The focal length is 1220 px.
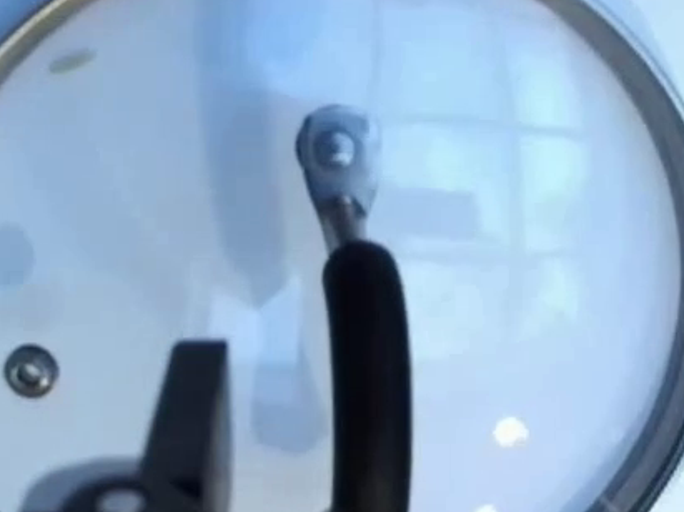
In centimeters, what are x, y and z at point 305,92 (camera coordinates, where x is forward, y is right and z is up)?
(22.6, -0.7, 3.0)

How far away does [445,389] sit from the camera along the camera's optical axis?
24.9 centimetres

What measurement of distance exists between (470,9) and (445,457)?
0.305ft

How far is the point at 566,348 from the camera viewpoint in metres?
0.249

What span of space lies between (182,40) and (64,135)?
1.10 inches

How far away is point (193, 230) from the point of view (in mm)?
233

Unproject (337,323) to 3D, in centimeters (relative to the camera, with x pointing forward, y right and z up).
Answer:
(18.2, -0.1, -1.0)

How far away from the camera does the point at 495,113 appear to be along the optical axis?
230 millimetres

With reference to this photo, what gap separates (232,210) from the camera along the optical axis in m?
0.232

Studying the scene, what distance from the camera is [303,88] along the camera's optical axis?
0.225 m

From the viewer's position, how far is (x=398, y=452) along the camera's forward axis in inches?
7.07

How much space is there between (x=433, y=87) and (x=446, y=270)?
3.7 cm

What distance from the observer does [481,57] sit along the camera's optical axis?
226 mm

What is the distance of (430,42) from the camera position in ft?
0.736

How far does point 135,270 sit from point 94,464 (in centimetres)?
4.3

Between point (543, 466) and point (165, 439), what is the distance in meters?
0.145

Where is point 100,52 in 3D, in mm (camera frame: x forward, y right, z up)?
(219, -43, 37)
